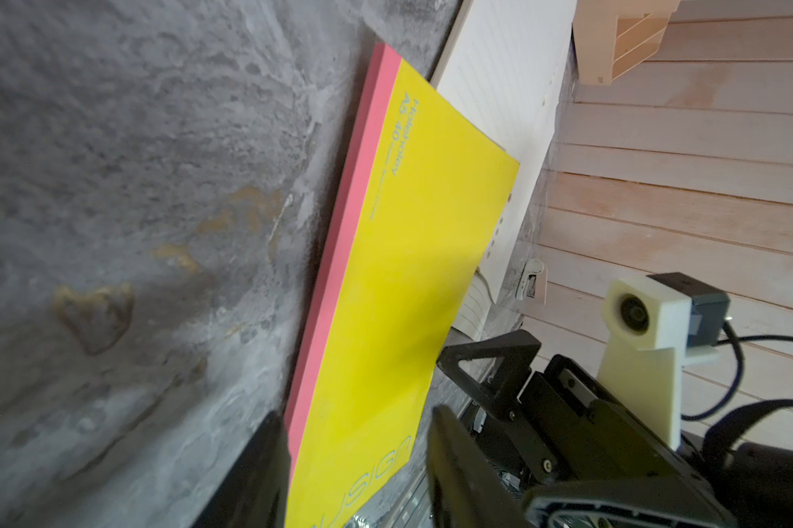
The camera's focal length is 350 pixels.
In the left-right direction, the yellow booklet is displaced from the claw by 32 millimetres right.
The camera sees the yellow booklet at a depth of 159 millimetres.
